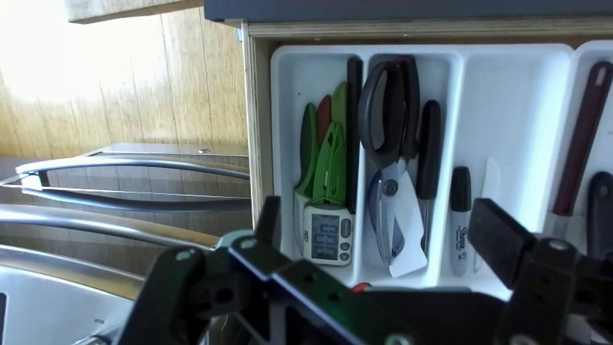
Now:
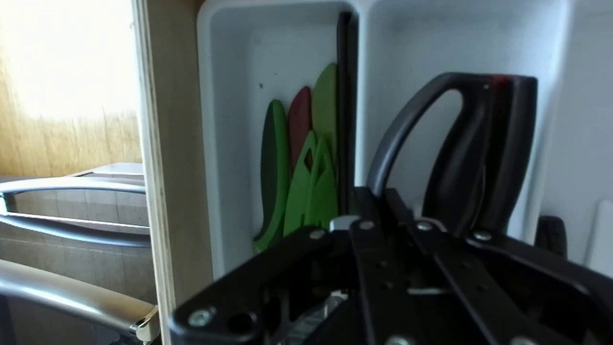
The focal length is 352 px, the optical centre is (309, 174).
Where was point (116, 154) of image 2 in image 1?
[116, 135]
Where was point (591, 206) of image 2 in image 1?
[483, 159]
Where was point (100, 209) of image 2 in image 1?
[130, 182]
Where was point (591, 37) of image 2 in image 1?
[480, 72]
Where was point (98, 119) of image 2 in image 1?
[97, 102]
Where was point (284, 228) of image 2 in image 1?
[314, 179]
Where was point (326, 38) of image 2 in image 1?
[341, 67]
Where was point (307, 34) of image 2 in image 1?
[329, 64]
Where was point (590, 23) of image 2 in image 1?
[479, 65]
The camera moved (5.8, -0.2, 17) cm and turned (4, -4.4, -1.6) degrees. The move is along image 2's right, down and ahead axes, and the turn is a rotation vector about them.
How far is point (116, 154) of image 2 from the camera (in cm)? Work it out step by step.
In image 1: (116, 135)
Lens distortion: small
Without the rotation = (116, 135) rotated by (-4, 4.4, 1.6) degrees = (152, 156)
Shift in x = 152 - 116 = 36 px
Pixels from centre = 152 - 309 = -157 px
Depth = (focal length * move right - pixels from centre * move ahead) / shift = (352 * 5.8 - (-157) * 17) / 36 = (2041.6 - (-2669)) / 36 = 4710.6 / 36 = 130.9 cm
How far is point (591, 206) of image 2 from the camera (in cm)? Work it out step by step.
In image 1: (483, 159)
Lens distortion: small
Without the rotation = (483, 159) rotated by (-4, 4.4, 1.6) degrees = (518, 189)
Shift in x = 518 - 591 = -73 px
Pixels from centre = 518 - 309 = 209 px
Depth = (focal length * move right - pixels from centre * move ahead) / shift = (352 * 5.8 - 209 * 17) / (-73) = (2041.6 - 3553) / (-73) = -1511.4 / (-73) = 20.7 cm
